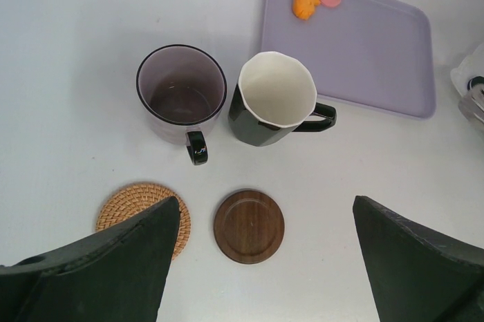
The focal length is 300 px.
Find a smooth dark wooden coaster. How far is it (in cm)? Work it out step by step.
Pixel: (249, 224)
Endpoints: (248, 190), (248, 263)
Apparent size = 263 − 190 = 73 px
Physical size ≈ 8.9 cm
Depth = focal length × physical size ÷ apparent size = 300 × 8.9 ÷ 73 = 36.6 cm
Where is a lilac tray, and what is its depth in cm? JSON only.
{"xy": [360, 44], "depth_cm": 48.7}
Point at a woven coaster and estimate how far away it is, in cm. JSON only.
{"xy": [139, 196], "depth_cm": 34.1}
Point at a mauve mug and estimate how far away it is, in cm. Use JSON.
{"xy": [181, 84], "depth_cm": 36.9}
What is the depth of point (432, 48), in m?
0.54
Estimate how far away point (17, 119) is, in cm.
32.5
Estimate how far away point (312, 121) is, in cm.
35.7
